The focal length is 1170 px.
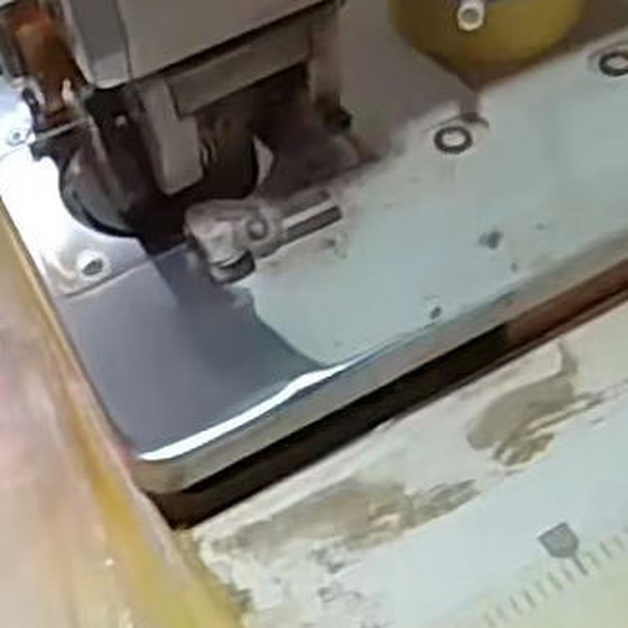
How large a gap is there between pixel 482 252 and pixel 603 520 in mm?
96

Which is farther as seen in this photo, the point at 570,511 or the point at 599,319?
the point at 599,319

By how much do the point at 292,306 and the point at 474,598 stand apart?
0.360 ft

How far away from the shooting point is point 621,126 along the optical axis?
42.9 cm

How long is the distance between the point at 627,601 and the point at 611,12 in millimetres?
230

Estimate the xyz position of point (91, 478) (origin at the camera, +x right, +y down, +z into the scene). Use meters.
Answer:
(-0.071, 0.052, 0.376)

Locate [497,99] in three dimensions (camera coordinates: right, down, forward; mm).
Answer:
(70, -82, 439)

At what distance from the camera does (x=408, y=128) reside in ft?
1.423

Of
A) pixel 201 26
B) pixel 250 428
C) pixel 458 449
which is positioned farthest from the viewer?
pixel 458 449

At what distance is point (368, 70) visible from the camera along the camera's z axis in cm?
45.3

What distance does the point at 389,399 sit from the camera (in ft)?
1.329

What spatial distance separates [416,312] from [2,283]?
149 millimetres

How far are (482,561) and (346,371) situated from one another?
0.247 feet

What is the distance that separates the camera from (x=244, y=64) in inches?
14.55

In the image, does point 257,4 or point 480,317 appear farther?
point 480,317

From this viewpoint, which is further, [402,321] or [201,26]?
[402,321]

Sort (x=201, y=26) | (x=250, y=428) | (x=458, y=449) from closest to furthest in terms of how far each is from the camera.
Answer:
(x=201, y=26), (x=250, y=428), (x=458, y=449)

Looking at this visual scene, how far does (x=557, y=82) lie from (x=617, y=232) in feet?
0.264

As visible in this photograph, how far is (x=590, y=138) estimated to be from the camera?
1.398 ft

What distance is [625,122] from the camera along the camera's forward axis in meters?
0.429

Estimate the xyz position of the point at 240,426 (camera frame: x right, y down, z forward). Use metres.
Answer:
(-0.023, 0.035, 0.371)

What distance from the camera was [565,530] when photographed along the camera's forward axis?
387 millimetres

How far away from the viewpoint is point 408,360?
0.387m
